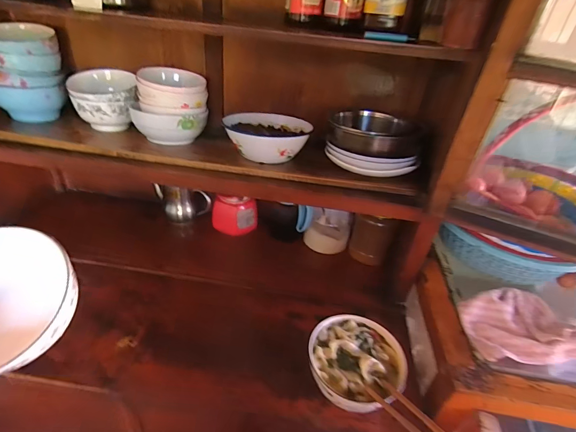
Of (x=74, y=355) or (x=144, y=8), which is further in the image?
(x=144, y=8)

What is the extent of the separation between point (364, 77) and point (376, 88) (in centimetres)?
3.7

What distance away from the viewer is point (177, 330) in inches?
24.58

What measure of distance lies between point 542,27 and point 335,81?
197.1 cm

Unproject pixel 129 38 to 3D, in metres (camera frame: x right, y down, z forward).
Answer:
(-0.343, -0.382, 0.701)

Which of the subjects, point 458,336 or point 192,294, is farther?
point 192,294

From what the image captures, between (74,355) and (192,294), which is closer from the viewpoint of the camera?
(74,355)

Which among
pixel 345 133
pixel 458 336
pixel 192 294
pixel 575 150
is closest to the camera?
pixel 458 336

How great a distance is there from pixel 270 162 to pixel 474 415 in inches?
21.01

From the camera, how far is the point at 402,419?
1.332 ft

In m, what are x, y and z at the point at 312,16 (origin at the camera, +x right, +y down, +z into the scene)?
(0.046, -0.366, 0.596)

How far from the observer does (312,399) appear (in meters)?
0.530

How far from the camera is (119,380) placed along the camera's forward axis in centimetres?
53.5

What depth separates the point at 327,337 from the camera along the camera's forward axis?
0.545 metres

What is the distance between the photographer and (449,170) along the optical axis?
1.637ft

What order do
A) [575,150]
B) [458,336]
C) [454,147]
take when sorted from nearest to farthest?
1. [454,147]
2. [458,336]
3. [575,150]

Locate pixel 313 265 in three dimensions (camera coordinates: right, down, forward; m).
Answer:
(0.067, 0.129, 0.839)

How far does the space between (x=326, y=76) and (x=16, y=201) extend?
0.822 metres

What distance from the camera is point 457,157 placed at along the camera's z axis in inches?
19.23

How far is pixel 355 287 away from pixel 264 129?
425 millimetres

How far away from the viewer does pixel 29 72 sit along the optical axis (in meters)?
0.653

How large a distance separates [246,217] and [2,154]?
1.775ft

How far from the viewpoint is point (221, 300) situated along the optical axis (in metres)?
0.692
